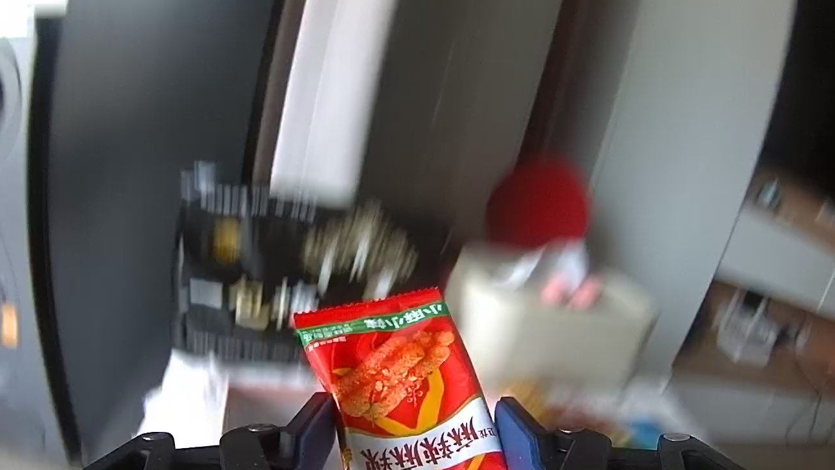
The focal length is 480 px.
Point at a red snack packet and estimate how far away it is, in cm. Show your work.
Location: (411, 413)
Edge pixels: (340, 447), (486, 402)
Span in the image = sqrt((486 - 340)**2 + (447 - 402)**2) = 153 px
True span ~ 4.6 cm
Distance = focal length * true span / span in the image = 480 * 4.6 / 153 = 14.4 cm
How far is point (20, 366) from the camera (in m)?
0.629
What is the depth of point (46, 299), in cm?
60.5
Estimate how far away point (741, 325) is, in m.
1.521
